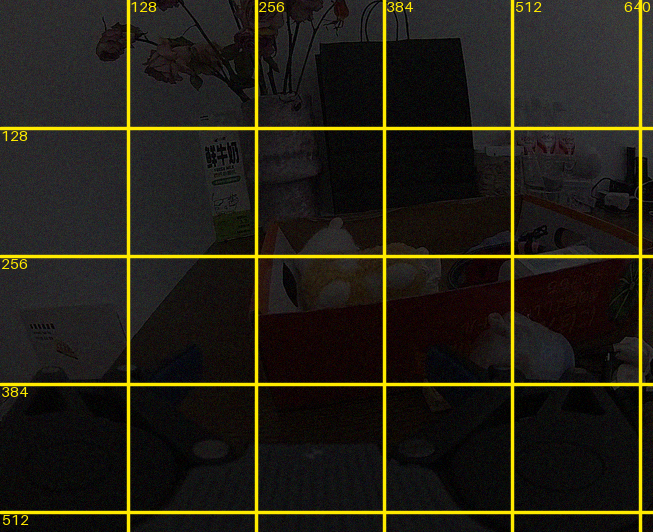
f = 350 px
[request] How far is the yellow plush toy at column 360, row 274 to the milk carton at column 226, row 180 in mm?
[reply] 405
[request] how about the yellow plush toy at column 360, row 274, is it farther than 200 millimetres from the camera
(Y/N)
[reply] Y.
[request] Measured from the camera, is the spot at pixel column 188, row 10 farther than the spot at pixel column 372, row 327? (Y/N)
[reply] Y.
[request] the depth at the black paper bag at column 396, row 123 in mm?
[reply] 544
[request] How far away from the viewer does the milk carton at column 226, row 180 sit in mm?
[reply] 583
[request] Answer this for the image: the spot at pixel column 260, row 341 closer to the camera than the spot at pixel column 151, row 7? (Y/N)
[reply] Y.
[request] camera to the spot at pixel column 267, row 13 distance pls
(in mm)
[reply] 394
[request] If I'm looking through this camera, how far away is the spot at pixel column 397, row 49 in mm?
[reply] 509
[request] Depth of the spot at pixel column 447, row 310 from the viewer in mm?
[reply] 186
